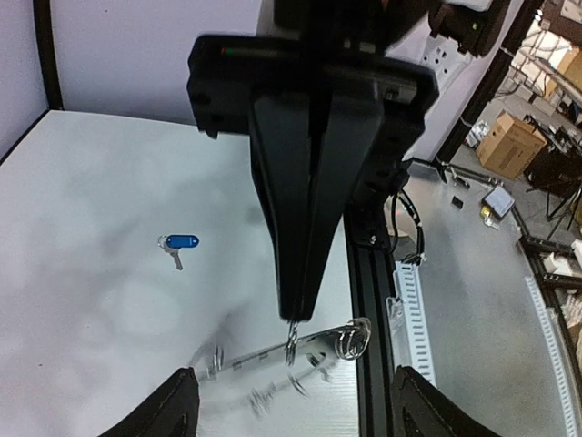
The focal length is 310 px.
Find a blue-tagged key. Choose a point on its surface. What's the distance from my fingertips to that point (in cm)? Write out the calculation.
Where the fingertips would meet: pixel (293, 386), depth ≈ 9.2 cm
Blue-tagged key: pixel (175, 241), depth ≈ 44.2 cm
Ahead = object depth - fingertip depth = 44.2 - 9.2 = 35.0 cm
Right of the fingertips ≈ -16.6 cm
Down from the fingertips ≈ -2.3 cm
Distance = √(ahead² + right² + down²) = √(35.0² + (-16.6)² + (-2.3)²) = 38.8 cm
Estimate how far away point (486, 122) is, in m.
2.97
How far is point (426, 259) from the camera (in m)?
0.53
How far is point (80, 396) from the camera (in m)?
0.27
